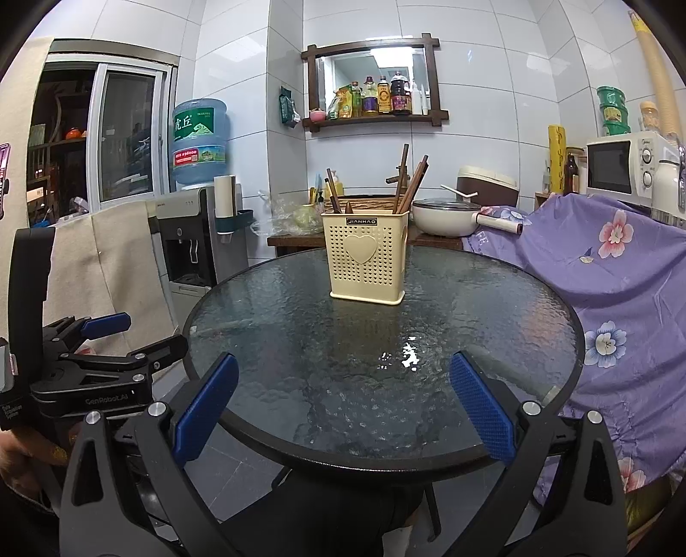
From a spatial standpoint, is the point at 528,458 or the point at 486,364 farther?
the point at 486,364

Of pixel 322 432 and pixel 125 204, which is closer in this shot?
pixel 322 432

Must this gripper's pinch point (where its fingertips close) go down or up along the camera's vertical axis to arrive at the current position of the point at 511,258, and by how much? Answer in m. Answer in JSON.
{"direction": "up", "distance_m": 0.099}

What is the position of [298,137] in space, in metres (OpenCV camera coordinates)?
(-0.241, -0.762, 1.289)

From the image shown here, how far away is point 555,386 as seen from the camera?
215 millimetres

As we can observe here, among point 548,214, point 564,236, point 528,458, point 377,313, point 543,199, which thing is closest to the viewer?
point 528,458

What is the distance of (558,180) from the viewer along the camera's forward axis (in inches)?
34.59

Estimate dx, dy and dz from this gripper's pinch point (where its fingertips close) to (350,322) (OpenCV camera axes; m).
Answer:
(0.011, 0.035, 0.279)

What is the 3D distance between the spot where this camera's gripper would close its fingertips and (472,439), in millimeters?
171

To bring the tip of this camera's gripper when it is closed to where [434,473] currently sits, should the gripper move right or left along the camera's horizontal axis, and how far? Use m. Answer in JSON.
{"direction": "right", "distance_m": 0.074}

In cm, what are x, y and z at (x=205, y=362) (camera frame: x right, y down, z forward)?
(-18.8, 11.7, 31.2)

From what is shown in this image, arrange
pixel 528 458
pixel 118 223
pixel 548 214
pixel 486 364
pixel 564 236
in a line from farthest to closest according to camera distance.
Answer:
pixel 548 214 > pixel 118 223 > pixel 564 236 > pixel 486 364 > pixel 528 458

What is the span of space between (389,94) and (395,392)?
1.334m

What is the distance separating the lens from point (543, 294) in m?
0.441

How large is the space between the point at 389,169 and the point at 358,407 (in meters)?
1.290

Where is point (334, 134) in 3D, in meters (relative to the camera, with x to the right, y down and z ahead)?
(-0.044, -0.788, 1.313)

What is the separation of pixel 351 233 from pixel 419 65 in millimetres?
1295

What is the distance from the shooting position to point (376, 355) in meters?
0.326

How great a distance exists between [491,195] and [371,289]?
2.857 ft

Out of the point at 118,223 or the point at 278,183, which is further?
the point at 278,183

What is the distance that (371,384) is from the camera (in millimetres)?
274

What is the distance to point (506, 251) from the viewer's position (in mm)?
785

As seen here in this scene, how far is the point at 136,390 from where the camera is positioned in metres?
0.099

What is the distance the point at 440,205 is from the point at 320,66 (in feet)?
3.689

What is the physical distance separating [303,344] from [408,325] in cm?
15.8

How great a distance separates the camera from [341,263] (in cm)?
46.8

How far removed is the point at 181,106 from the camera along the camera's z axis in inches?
31.50
